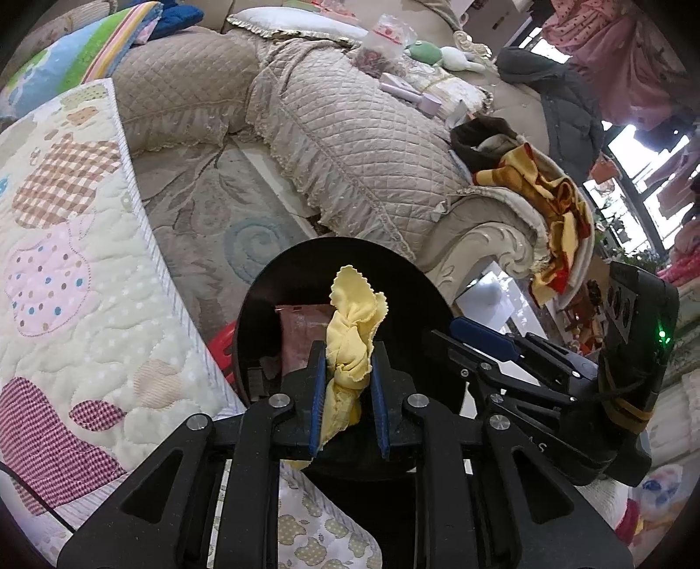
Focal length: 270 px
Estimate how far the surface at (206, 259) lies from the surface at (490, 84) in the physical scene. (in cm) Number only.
127

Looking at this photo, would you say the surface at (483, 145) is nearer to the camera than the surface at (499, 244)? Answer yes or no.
no

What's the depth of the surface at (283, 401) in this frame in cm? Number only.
8

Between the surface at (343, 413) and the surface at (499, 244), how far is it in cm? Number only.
51

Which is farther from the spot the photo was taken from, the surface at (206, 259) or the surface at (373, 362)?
surface at (206, 259)

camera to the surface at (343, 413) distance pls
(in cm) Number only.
11

